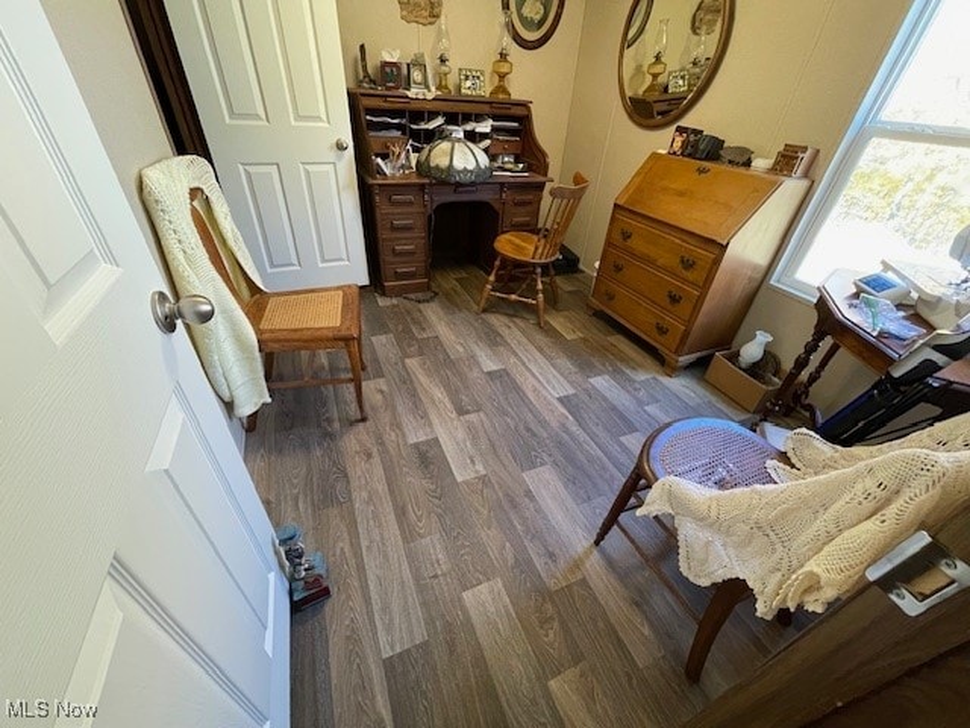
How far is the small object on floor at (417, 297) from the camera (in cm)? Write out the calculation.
Endpoints: (403, 298), (437, 294)
Real size ≈ 24.9 cm
Apparent size = √((437 - 403)² + (298 - 294)²) = 34 px
Focal length ≈ 390 px
Distance from the camera = focal length × real size / apparent size = 390 × 24.9 / 34 = 285.6 cm
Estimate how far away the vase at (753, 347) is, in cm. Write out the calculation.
Endpoints: (770, 334), (739, 366)
Real size ≈ 23.3 cm
Apparent size = √((770 - 739)² + (366 - 334)²) = 45 px
Distance from the camera = focal length × real size / apparent size = 390 × 23.3 / 45 = 201.9 cm
